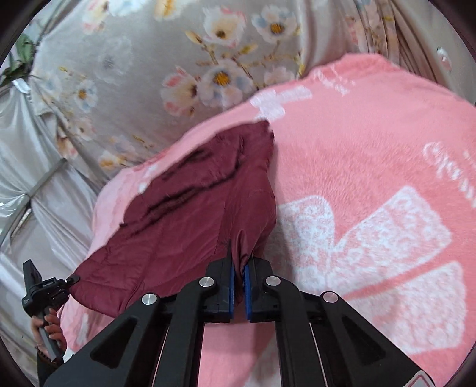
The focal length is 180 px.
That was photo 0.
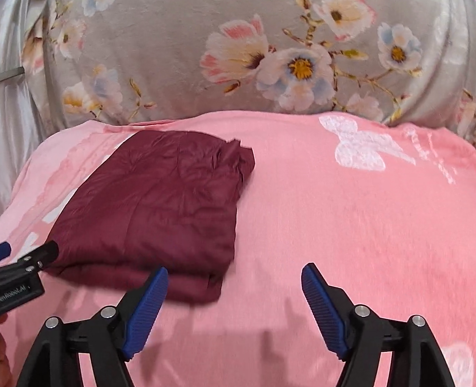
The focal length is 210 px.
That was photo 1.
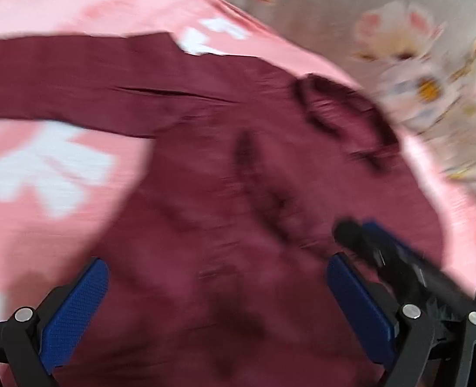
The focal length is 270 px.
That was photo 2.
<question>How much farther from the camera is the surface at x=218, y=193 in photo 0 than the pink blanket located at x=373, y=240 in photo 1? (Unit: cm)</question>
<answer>8.0 cm</answer>
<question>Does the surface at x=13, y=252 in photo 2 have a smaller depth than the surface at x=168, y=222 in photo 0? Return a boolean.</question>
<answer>true</answer>
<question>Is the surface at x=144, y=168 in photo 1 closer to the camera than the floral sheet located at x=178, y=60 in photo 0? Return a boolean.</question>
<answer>true</answer>
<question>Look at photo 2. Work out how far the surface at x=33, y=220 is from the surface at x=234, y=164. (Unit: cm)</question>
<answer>18.4 cm</answer>
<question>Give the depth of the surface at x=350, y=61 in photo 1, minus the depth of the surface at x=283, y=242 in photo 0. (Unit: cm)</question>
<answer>26.3 cm</answer>
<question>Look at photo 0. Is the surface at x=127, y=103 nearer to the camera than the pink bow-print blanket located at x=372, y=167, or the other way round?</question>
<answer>the pink bow-print blanket located at x=372, y=167</answer>
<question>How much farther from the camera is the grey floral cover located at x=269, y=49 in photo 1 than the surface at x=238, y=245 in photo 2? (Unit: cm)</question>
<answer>24.6 cm</answer>
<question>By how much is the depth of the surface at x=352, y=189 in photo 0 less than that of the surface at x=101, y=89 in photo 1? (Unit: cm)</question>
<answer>35.6 cm</answer>
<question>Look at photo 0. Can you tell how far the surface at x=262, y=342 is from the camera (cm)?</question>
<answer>11.0 cm</answer>
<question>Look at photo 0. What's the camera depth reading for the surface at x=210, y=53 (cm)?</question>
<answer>51.0 cm</answer>
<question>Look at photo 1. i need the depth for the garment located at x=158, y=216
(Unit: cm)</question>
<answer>17.4 cm</answer>
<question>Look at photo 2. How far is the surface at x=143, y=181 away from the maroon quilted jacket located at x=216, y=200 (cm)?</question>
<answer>6.2 cm</answer>
